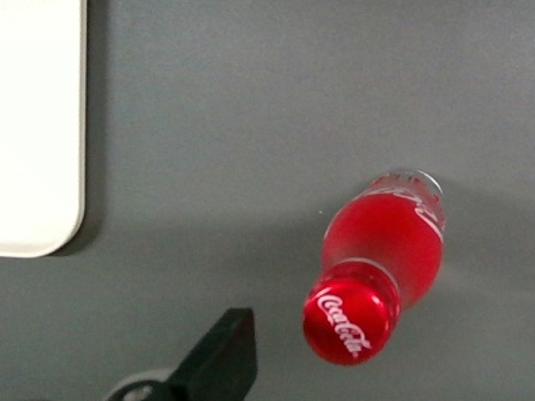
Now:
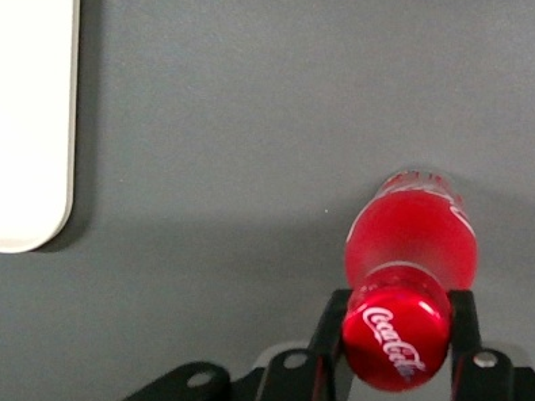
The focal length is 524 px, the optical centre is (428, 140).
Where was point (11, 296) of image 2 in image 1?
[29, 297]
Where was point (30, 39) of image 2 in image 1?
[41, 59]
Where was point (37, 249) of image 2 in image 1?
[52, 254]
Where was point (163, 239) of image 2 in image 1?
[169, 241]
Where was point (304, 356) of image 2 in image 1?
on the gripper
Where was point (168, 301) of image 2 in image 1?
[175, 299]
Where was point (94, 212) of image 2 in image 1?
[105, 217]
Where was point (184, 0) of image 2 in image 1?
[184, 19]
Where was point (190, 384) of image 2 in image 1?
on the gripper
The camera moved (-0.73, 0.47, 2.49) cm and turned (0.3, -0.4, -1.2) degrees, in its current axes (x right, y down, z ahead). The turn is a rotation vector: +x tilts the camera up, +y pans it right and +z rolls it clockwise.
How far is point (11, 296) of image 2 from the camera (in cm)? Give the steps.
Same point in image 1: (29, 297)
Lens distortion: too large to triangulate
Estimated depth ≈ 31.9 cm
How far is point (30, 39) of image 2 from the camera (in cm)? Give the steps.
Same point in image 1: (41, 59)
Lens distortion: too large to triangulate
Estimated depth ≈ 31.2 cm
